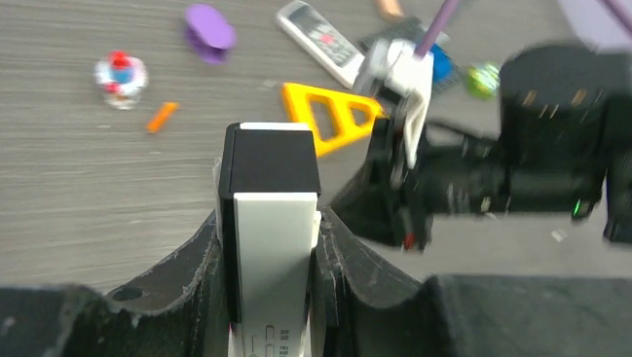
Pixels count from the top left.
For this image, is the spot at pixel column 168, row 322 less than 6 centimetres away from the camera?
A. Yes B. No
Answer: A. Yes
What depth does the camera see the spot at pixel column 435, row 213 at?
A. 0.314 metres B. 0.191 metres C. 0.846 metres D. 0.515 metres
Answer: A. 0.314 metres
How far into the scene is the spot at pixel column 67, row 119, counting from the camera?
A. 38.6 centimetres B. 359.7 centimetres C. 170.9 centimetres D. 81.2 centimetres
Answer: A. 38.6 centimetres
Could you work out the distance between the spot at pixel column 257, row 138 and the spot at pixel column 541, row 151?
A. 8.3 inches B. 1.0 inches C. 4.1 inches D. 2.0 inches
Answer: A. 8.3 inches
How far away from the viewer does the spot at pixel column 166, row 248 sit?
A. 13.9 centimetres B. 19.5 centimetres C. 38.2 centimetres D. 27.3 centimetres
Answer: C. 38.2 centimetres
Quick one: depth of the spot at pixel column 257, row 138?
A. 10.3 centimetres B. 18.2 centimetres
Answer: A. 10.3 centimetres
